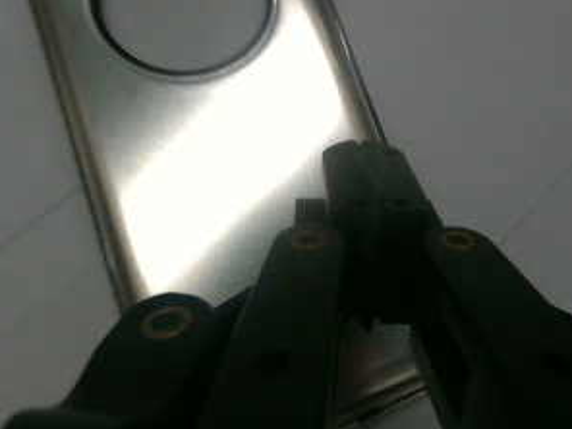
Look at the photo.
### Could you check which is nearer to the camera, the surface at (x=468, y=292) or the metal plate @ (x=213, y=145)?
The surface at (x=468, y=292).

### Tell me the distance from the viewpoint to the surface at (x=536, y=6). Use cm. Roughly is fine.
Approximately 13 cm.

### Let me check the distance from the metal plate @ (x=213, y=145) to the surface at (x=530, y=134). Use cm. Roughly is fine.
Approximately 10 cm.

### How far is the surface at (x=87, y=153) located from the surface at (x=536, y=6), in cm? Roughly is fine.
Approximately 15 cm.

